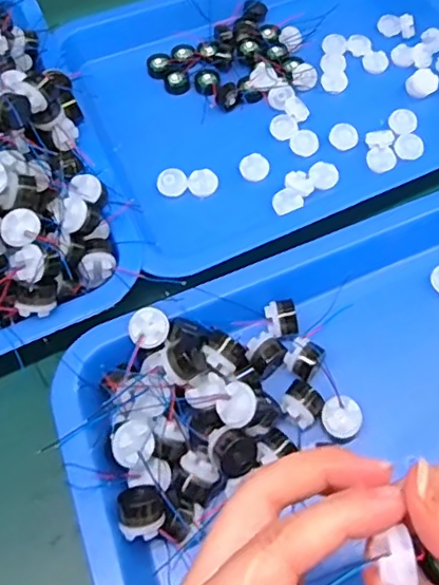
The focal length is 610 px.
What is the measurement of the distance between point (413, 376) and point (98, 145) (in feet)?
0.840

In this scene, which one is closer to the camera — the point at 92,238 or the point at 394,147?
the point at 92,238

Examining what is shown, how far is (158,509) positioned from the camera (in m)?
0.319

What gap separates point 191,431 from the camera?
1.114 feet

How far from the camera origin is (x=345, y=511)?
0.200 metres

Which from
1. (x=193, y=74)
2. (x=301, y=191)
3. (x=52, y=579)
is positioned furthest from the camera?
(x=193, y=74)

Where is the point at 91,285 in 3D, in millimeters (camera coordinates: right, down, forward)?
(-76, -6, 375)

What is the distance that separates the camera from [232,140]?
1.466ft

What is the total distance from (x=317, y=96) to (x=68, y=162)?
0.197 metres

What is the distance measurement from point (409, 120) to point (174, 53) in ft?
0.654

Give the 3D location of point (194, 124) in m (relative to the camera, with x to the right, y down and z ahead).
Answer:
(-0.020, -0.131, 0.458)

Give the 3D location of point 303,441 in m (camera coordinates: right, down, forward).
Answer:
(0.046, 0.078, 0.350)

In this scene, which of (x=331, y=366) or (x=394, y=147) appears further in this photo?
(x=394, y=147)

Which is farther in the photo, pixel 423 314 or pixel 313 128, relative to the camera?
pixel 313 128

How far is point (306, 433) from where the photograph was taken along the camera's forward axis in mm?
350

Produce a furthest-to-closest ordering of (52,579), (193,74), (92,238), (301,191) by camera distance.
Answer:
(193,74) > (301,191) > (92,238) > (52,579)

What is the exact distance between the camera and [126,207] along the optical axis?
0.387 meters

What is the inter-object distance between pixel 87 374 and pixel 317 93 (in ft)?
0.887

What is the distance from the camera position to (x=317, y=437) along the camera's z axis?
1.145 ft

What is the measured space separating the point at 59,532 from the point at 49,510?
0.012 metres

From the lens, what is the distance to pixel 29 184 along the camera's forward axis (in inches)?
13.83

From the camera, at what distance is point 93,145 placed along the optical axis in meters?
0.412

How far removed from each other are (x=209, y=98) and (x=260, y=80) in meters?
0.042
